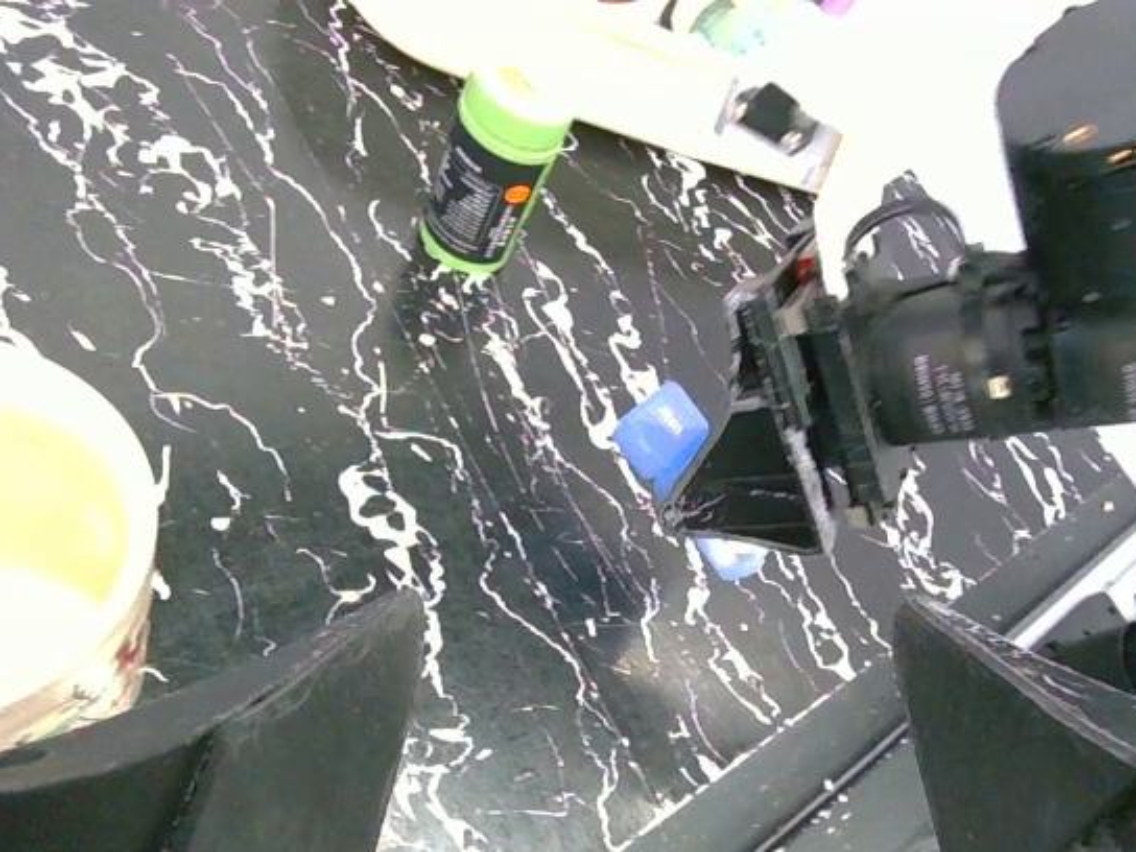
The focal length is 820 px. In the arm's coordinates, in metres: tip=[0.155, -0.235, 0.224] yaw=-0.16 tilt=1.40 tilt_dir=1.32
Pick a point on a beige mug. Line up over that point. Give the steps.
Beige mug: pixel (76, 491)
Going straight down, the gripper lands at: (402, 795)
Error right in the picture ≈ -0.117 m
Error up in the picture ≈ 0.053 m
Picture right, in the arm's axes = (cos(yaw), sin(yaw)) = (cos(-0.16), sin(-0.16)) = (0.987, -0.159)
Picture up, in the arm's axes = (-sin(yaw), cos(yaw)) = (0.159, 0.987)
Move = error right × picture right + error up × picture up = -0.117 × (0.987, -0.159) + 0.053 × (0.159, 0.987) = (-0.107, 0.071) m
Goal = tip + move = (0.155, -0.235) + (-0.107, 0.071) = (0.048, -0.164) m
Distance to move = √((-0.107)² + 0.071²) = 0.128 m
Lined up already (within 0.02 m)? 0.128 ≥ 0.02, so no
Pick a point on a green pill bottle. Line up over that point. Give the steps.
Green pill bottle: pixel (512, 126)
Going straight down, the gripper lands at: (402, 795)
Error right in the picture ≈ -0.019 m (as if seen from straight overhead; perspective puts the point's pixel right of the landing spot)
Error up in the picture ≈ 0.263 m
Picture right, in the arm's axes = (cos(yaw), sin(yaw)) = (cos(-0.16), sin(-0.16)) = (0.987, -0.159)
Picture up, in the arm's axes = (-sin(yaw), cos(yaw)) = (0.159, 0.987)
Move = error right × picture right + error up × picture up = -0.019 × (0.987, -0.159) + 0.263 × (0.159, 0.987) = (0.023, 0.263) m
Goal = tip + move = (0.155, -0.235) + (0.023, 0.263) = (0.178, 0.028) m
Distance to move = √(0.023² + 0.263²) = 0.264 m
Lined up already (within 0.02 m)? 0.264 ≥ 0.02, so no
